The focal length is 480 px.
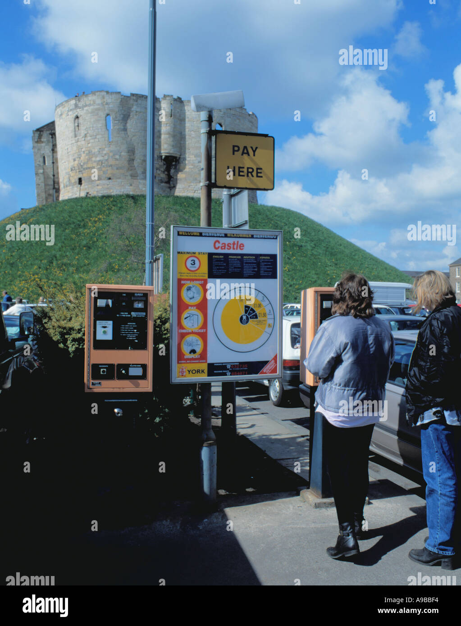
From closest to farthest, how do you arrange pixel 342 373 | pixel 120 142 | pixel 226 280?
pixel 342 373 → pixel 226 280 → pixel 120 142

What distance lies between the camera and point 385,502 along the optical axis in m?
4.23

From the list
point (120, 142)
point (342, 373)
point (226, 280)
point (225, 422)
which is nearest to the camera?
point (342, 373)

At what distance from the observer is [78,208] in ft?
155

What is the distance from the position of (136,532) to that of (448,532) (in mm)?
2207

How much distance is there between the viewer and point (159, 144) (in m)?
51.1

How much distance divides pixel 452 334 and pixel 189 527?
7.90ft

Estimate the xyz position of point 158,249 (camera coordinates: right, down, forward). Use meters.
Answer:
(-5.42, -4.79, 36.22)

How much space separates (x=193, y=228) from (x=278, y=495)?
249 cm

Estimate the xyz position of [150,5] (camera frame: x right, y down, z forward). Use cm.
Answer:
(-184, -709, 1103)

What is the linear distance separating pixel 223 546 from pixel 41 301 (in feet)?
17.9

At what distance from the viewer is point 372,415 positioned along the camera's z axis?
10.8 feet

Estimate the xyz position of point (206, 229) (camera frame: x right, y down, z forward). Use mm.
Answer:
(-207, -708, 4078)

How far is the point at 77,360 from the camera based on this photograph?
4566 millimetres

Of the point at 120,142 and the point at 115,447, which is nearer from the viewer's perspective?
the point at 115,447

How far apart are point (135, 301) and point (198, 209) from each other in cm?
4573

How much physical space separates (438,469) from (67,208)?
48568 mm

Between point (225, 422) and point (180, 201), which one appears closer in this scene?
point (225, 422)

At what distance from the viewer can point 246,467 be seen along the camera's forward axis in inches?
197

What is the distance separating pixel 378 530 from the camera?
3709 mm

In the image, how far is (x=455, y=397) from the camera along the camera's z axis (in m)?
3.12

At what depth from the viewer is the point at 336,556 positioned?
3254mm

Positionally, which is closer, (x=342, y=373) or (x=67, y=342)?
(x=342, y=373)
